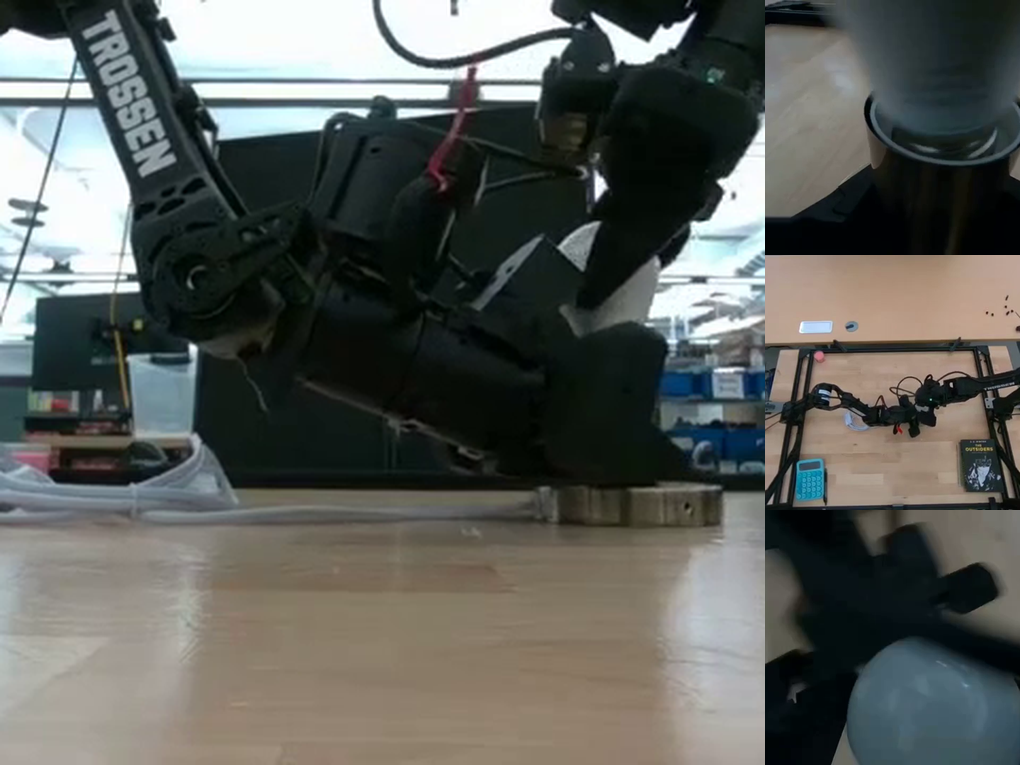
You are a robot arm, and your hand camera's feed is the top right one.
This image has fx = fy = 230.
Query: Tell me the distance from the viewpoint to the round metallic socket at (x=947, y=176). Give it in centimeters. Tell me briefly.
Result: The round metallic socket at (x=947, y=176) appears at a camera distance of 5.6 cm.
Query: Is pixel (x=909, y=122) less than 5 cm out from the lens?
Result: no
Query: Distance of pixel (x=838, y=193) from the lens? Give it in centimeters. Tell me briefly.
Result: The camera is separated from pixel (x=838, y=193) by 7.1 cm.
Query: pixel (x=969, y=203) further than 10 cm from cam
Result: no
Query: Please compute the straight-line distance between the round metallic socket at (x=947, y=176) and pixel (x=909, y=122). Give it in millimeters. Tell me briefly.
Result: The Euclidean distance from the round metallic socket at (x=947, y=176) to pixel (x=909, y=122) measures 19 mm.
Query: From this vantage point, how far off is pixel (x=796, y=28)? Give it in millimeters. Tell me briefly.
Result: From the lens, pixel (x=796, y=28) is about 413 mm away.
